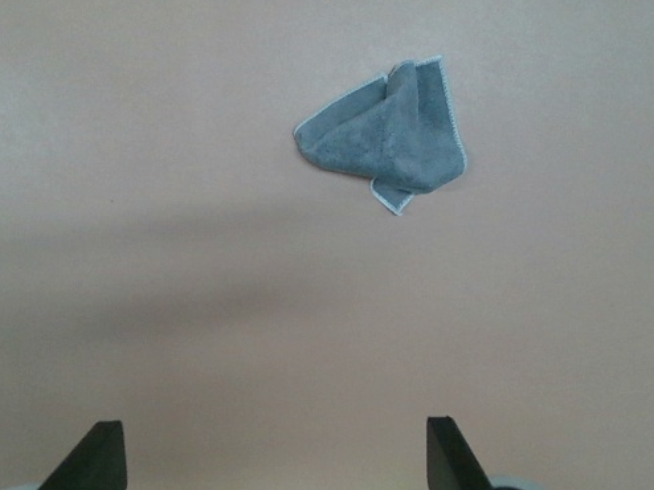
Prompt: The spot at pixel (x=629, y=265) — depth?
Response: Somewhere near 623mm.

Prompt: The spot at pixel (x=93, y=309) — depth?
Response: Somewhere near 627mm.

Prompt: The spot at pixel (x=264, y=137) — depth?
Response: Somewhere near 587mm.

Prompt: The spot at pixel (x=334, y=121) — depth?
Response: Somewhere near 580mm.

Prompt: The spot at pixel (x=601, y=86) — depth?
Response: Somewhere near 577mm.

Prompt: The spot at pixel (x=363, y=27) — depth?
Response: Somewhere near 563mm.

Prompt: I'd like the distance from the camera to the spot at pixel (x=482, y=277).
Response: It's roughly 625mm from the lens.

Prompt: Between the spot at pixel (x=334, y=121) and the spot at pixel (x=629, y=265), how far is it?
Response: It's about 395mm.

